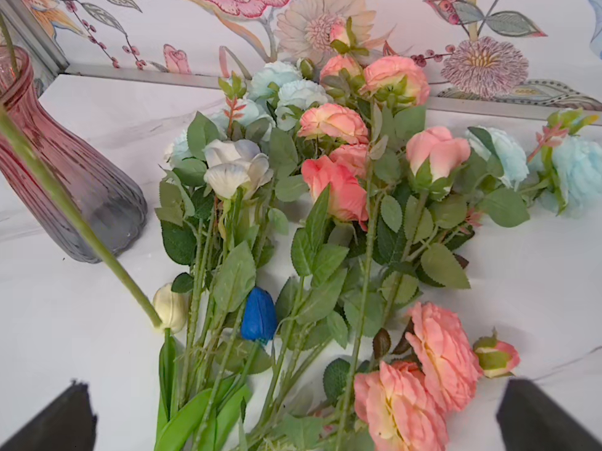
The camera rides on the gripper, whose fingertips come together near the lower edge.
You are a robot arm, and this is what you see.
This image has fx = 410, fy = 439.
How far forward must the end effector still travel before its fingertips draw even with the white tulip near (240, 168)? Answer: Approx. 295 millimetres.
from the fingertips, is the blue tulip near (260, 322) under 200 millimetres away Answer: No.
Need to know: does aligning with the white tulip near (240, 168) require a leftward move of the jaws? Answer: Yes.
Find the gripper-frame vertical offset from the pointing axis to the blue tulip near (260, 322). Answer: Down 179 millimetres.
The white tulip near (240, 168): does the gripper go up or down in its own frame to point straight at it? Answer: Down.
